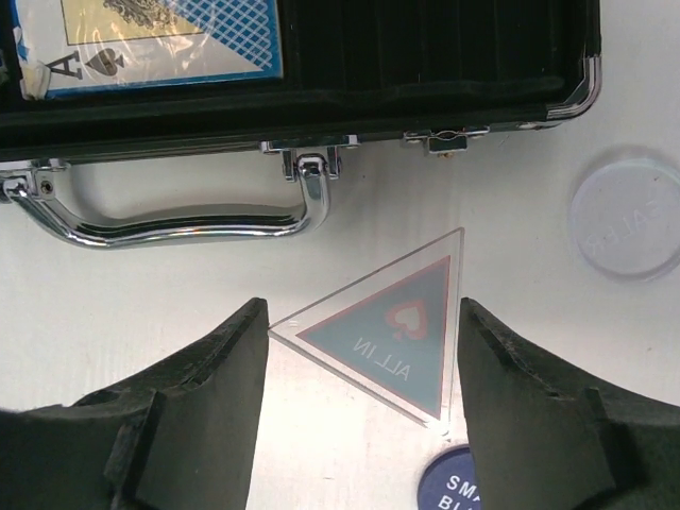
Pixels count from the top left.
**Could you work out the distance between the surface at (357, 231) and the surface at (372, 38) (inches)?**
As the crow flies, the surface at (357, 231) to the surface at (372, 38) is 2.9 inches.

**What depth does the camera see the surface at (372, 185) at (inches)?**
The surface at (372, 185) lies at roughly 7.3 inches from the camera.

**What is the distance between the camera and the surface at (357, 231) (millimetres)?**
Relative to the camera, the surface at (357, 231) sits at a depth of 188 millimetres.

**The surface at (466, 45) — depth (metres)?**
The camera is separated from the surface at (466, 45) by 0.161 metres.

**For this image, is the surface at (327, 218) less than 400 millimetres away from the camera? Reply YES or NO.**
YES

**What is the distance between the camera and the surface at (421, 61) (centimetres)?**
The surface at (421, 61) has a depth from the camera of 15.9 centimetres.

